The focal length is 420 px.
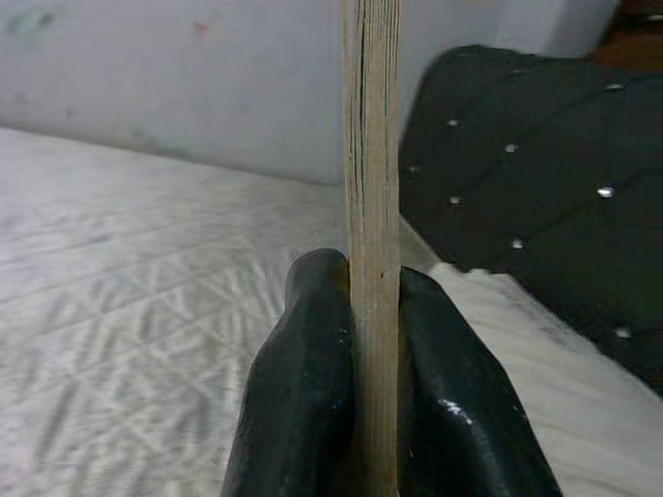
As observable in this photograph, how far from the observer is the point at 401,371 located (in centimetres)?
7.0

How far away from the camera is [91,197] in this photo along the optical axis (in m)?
0.964

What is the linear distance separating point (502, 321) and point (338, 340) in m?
0.642

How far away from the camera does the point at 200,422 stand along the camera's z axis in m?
0.530

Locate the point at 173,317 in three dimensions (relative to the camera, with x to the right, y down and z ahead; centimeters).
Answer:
(-26.2, 11.7, 68.7)

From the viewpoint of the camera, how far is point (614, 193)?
72.2 cm

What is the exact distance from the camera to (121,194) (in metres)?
1.014

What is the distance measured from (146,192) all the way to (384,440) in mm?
1115

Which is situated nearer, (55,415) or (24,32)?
(55,415)

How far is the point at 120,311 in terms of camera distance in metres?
0.667

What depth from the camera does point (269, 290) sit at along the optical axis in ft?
2.720

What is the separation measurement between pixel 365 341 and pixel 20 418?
567mm

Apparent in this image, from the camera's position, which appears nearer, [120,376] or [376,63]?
[376,63]

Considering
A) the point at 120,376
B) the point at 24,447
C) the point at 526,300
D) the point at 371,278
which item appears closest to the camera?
the point at 371,278

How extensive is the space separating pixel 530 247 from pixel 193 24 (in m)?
1.081

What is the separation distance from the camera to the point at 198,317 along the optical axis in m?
0.703

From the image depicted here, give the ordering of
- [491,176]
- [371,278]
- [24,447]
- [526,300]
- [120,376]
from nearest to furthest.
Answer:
[371,278] → [24,447] → [120,376] → [526,300] → [491,176]

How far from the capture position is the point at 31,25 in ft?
3.648

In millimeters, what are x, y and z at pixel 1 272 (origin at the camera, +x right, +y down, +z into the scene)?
(-533, 43, 673)

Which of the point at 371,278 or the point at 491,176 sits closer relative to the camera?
the point at 371,278

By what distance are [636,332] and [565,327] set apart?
109 mm

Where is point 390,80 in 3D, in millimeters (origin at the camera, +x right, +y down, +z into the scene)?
(11, -32, 80)

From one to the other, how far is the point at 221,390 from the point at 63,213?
57.0cm
